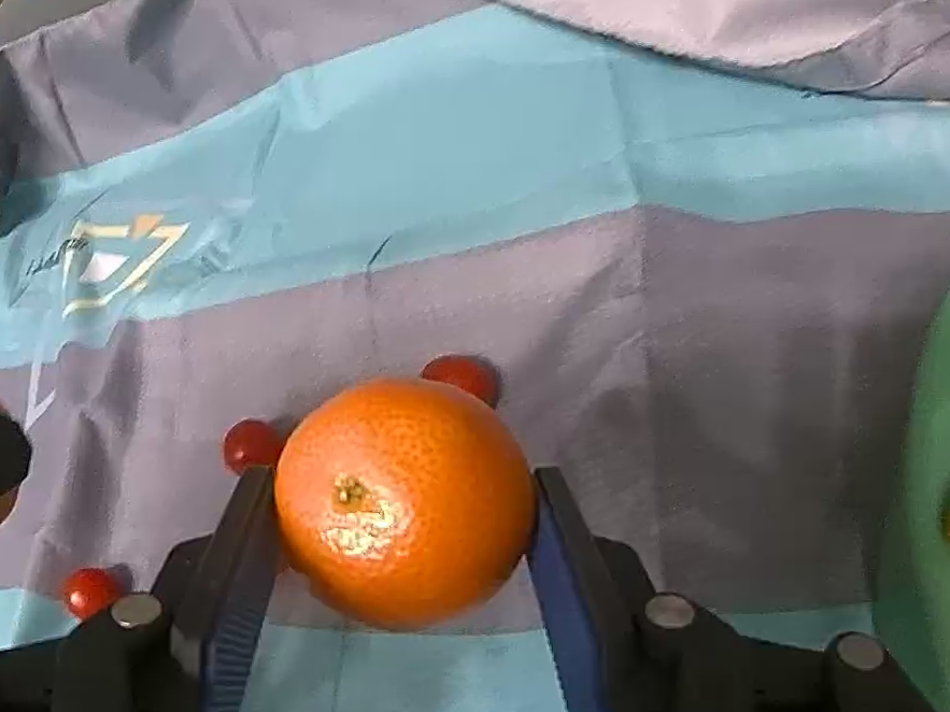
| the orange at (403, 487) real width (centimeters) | 4 |
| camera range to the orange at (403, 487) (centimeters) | 10 |
